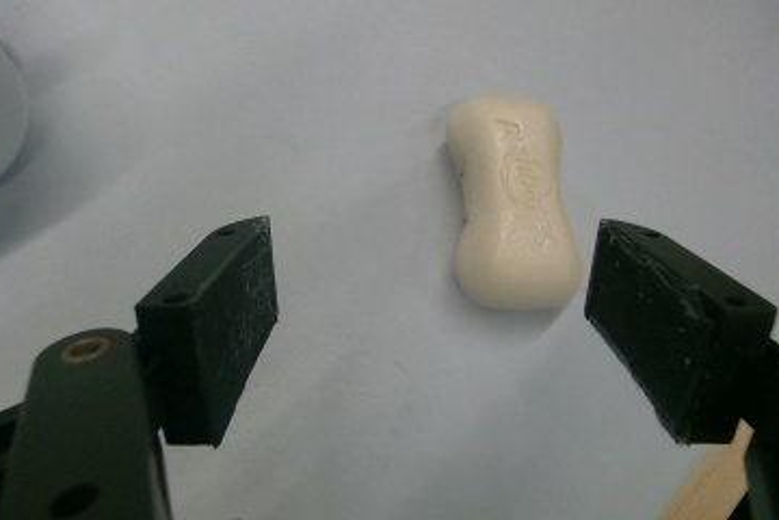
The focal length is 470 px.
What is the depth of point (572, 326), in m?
0.202
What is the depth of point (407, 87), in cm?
22.8
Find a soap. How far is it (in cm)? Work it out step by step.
Location: (511, 202)
Edges: (506, 98), (521, 308)
Apparent span = sqrt((521 - 506)^2 + (308 - 98)^2) = 211 px
Physical span ≈ 8.8 cm
Distance = focal length * physical span / apparent span = 470 * 8.8 / 211 = 19.6 cm
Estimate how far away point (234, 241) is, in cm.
9.2
